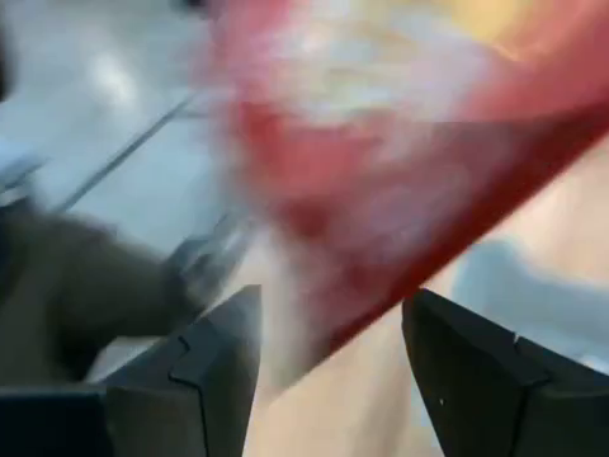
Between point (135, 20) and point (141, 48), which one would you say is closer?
point (141, 48)

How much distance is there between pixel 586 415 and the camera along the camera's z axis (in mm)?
49

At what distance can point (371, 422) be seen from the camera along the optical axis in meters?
0.271

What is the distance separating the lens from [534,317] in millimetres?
291

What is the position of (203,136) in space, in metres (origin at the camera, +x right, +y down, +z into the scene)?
(-0.544, -0.494, 2.185)

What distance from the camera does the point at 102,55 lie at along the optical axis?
3.360m

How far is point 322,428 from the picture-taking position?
0.898ft

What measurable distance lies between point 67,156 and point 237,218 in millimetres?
2302

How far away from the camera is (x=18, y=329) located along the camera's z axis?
0.554m

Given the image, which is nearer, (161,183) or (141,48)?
(161,183)

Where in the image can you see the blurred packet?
(416,140)

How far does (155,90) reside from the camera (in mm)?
2717

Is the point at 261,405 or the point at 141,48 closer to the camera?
the point at 261,405

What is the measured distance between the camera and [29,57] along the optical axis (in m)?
3.639

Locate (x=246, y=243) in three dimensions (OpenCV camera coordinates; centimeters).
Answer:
(-5.8, 1.5, 40.9)

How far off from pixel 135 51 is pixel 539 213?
362.4 centimetres

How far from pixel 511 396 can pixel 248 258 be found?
1.124 ft

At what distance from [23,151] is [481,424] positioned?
0.939m
